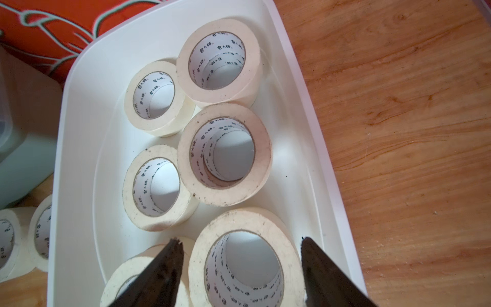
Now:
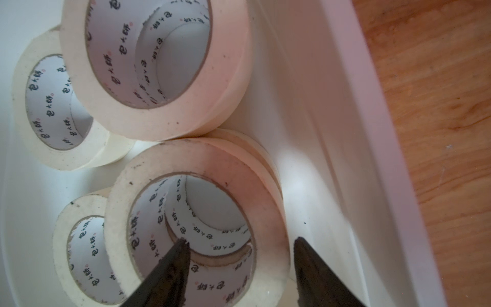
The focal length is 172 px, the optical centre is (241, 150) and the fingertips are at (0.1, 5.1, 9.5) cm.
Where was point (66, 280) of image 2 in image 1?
[128, 201]
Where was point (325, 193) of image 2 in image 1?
[300, 157]
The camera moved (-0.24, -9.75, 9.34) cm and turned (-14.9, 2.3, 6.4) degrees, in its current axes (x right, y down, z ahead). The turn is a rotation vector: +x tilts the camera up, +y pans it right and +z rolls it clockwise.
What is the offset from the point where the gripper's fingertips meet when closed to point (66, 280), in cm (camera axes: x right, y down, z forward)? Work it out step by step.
Same point in image 1: (128, 201)
Lens distortion: small
With the camera's turn undone = (128, 201) rotated by (14.9, -2.3, -6.4) degrees = (128, 168)
Disparity in y = 168 - 280 = -112 px
Pixels from centre = 168 - 150 = 18 px
Depth = (focal length * move down - pixels from centre * move ahead) / disparity = (172 * (-9.75) - 18 * 9.34) / (-112) = (-1677 - 168.12) / (-112) = -1845.12 / (-112) = 16.5 cm
Right of the camera ~ -16.8 cm
Down from the camera ~ 11.7 cm
From the fingertips = (right, down, depth) - fingertips = (-16.8, 11.7, 16.5) - (0.1, 5.1, 9.5) = (-16.9, 6.6, 7.0) cm
Between the fingers? no
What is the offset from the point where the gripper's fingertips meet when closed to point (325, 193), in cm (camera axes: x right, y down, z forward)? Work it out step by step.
Same point in image 1: (300, 157)
Lens distortion: small
With the camera's turn undone = (300, 157) rotated by (14.9, -2.3, -6.4) degrees = (292, 105)
Disparity in y = 105 - 193 = -88 px
Pixels from centre = 105 - 150 = -45 px
Depth = (focal length * move down - pixels from centre * move ahead) / disparity = (172 * (-9.75) - (-45) * 9.34) / (-88) = (-1677 - (-420.3)) / (-88) = -1256.7 / (-88) = 14.3 cm
Right of the camera ~ 7.0 cm
Down from the camera ~ 3.3 cm
From the fingertips = (right, down, depth) - fingertips = (7.0, 3.3, 14.3) - (0.1, 5.1, 9.5) = (6.9, -1.8, 4.8) cm
Between the fingers? no
